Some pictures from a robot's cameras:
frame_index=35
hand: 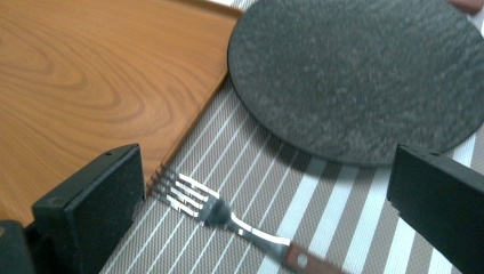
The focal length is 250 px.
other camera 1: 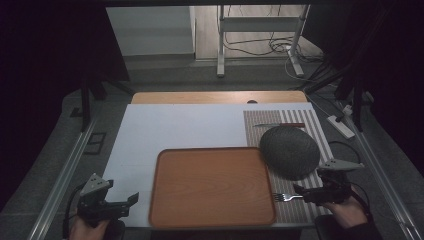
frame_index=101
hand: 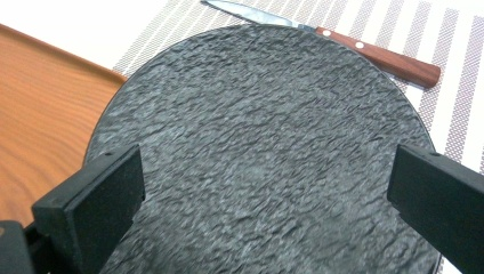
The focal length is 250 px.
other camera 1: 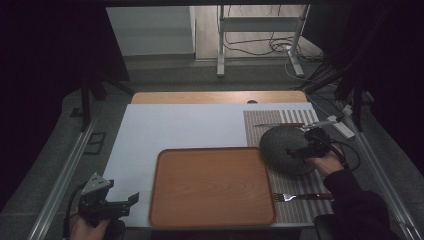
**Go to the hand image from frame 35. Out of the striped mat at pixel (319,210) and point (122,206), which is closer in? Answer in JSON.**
{"estimate": "point (122,206)"}

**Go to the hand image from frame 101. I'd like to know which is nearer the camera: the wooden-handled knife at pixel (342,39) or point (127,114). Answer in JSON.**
{"estimate": "point (127,114)"}

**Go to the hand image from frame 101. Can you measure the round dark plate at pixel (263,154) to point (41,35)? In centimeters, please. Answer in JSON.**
{"estimate_cm": 22.1}

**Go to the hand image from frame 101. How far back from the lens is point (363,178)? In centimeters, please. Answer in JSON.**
{"estimate_cm": 14.8}

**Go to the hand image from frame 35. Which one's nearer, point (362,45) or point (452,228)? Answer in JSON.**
{"estimate": "point (452,228)"}

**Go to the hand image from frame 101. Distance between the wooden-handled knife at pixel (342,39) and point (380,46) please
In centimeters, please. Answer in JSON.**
{"estimate_cm": 3.7}

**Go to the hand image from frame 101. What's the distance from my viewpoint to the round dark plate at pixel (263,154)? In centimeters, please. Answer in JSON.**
{"estimate_cm": 15.8}

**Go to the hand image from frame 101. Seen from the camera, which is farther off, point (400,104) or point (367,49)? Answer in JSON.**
{"estimate": "point (367,49)"}

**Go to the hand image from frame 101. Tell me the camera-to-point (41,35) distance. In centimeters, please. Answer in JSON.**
{"estimate_cm": 21.6}

